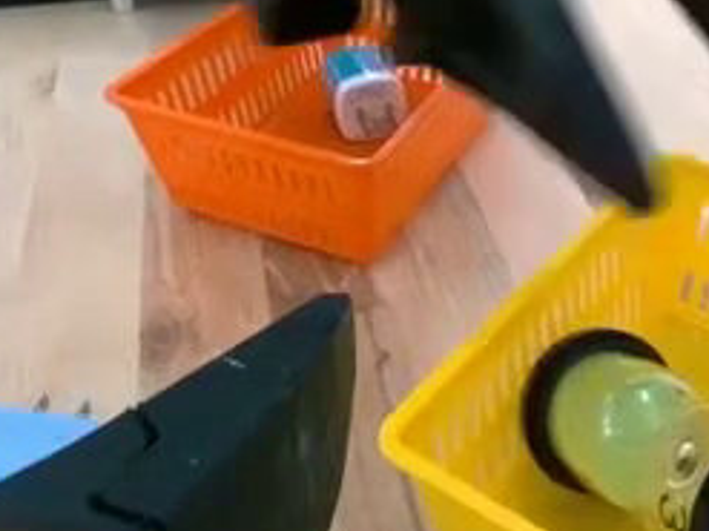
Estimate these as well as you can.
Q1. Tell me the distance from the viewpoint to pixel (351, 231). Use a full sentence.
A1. Pixel (351, 231) appears at a camera distance of 33.8 cm.

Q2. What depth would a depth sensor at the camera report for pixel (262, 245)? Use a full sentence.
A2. The distance from the camera to pixel (262, 245) is 36.5 cm.

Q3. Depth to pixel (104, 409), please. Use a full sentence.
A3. As far as I can tell, pixel (104, 409) is 30.8 cm from the camera.

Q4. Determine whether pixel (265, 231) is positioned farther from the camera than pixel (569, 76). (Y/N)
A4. Y

